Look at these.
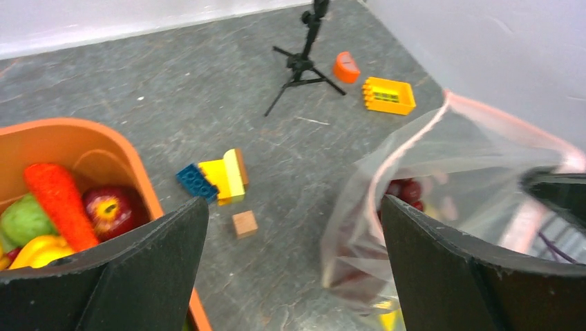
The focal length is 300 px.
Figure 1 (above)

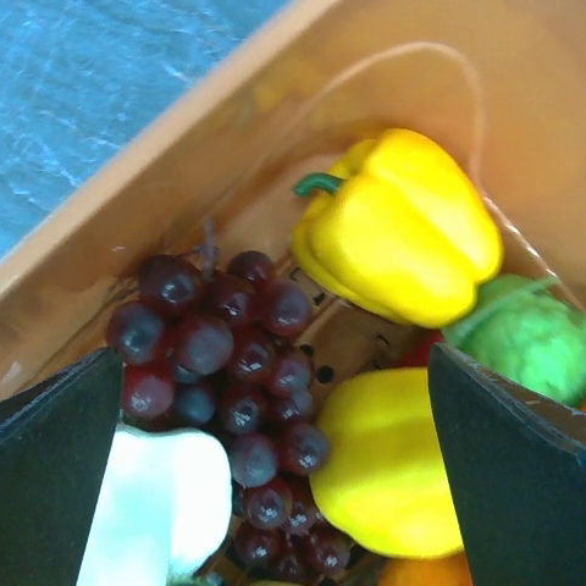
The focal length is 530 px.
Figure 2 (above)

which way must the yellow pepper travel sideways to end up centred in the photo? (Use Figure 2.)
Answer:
left
